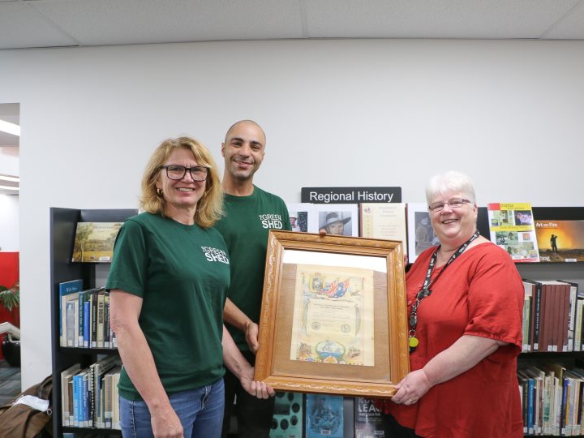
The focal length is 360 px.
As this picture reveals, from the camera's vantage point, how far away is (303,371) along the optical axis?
1.36 meters

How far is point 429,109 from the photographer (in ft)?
8.51

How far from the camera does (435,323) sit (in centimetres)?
133

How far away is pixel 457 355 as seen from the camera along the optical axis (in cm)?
125

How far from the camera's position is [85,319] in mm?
2356

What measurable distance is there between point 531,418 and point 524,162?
5.57 feet

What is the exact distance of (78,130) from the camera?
8.90 ft

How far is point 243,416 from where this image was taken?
1597 millimetres

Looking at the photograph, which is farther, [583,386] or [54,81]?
[54,81]

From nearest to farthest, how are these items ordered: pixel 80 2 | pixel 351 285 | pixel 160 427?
1. pixel 160 427
2. pixel 351 285
3. pixel 80 2

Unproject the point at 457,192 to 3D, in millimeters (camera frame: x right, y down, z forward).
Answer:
(652, -104, 1412)

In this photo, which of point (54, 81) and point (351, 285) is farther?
point (54, 81)

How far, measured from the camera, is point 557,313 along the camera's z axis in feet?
7.19

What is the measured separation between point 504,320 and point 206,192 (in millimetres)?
1178

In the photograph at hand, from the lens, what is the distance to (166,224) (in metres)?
1.28

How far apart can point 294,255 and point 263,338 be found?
1.14 ft

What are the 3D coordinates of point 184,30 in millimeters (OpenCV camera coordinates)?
(-736, -1291, 2473)

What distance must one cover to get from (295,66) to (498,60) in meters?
1.47

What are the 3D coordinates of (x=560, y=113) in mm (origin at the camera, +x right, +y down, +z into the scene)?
(1945, -768, 2583)

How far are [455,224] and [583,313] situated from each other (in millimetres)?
1531

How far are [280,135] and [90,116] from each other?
4.70ft

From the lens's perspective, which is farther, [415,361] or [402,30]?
[402,30]

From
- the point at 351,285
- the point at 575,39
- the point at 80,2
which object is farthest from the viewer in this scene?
the point at 575,39
